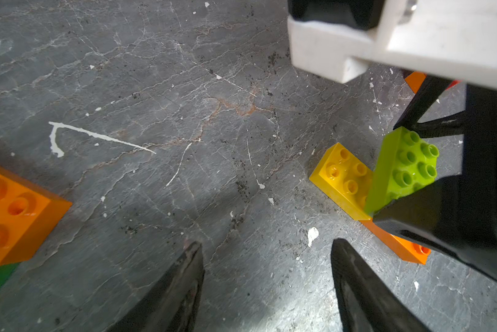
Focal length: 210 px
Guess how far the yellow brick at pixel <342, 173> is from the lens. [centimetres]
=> 15.4
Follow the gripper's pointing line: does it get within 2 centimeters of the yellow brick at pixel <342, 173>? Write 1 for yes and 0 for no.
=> 0
